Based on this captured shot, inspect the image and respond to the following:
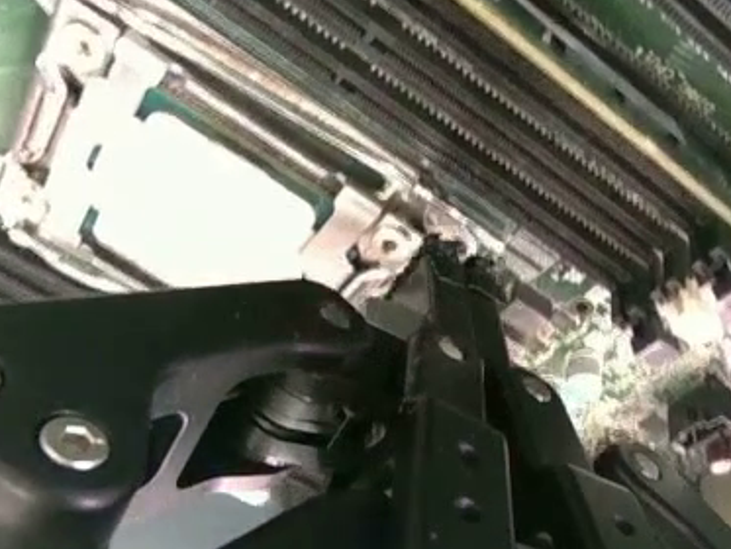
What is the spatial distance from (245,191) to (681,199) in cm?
8.4

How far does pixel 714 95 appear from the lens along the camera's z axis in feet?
0.438

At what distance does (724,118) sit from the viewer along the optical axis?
136mm

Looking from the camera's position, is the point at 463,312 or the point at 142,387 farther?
the point at 463,312

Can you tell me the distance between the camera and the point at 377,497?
0.085 meters

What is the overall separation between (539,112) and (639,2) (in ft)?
0.079

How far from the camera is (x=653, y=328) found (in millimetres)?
150

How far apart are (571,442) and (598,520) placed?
2.6cm

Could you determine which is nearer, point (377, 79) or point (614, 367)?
point (377, 79)

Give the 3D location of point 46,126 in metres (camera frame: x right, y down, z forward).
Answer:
(-0.065, -0.030, 0.162)

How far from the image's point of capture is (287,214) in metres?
0.162

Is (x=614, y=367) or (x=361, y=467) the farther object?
(x=614, y=367)

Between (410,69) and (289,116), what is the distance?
0.026 metres

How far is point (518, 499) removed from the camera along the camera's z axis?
4.02 inches

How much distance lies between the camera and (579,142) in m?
0.142

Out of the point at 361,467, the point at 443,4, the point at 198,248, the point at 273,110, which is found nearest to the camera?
the point at 361,467

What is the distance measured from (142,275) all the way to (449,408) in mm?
106

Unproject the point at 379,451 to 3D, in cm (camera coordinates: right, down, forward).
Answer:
(0.2, 2.3, 10.0)

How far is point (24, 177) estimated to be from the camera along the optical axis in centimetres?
17.3

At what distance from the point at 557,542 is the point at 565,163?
3.06 inches

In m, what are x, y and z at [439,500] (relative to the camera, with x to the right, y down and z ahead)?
(0.008, 0.023, 0.078)

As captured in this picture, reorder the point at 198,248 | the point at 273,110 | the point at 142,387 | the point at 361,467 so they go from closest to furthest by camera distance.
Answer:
1. the point at 142,387
2. the point at 361,467
3. the point at 273,110
4. the point at 198,248

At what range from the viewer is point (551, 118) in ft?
0.461
